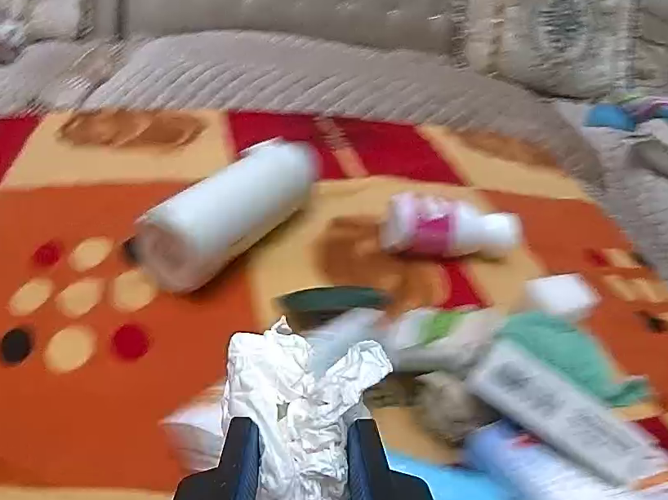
The pink-labelled bottle is approximately five centimetres in width.
In this image, the depth of the pink-labelled bottle is roughly thirty-nine centimetres.
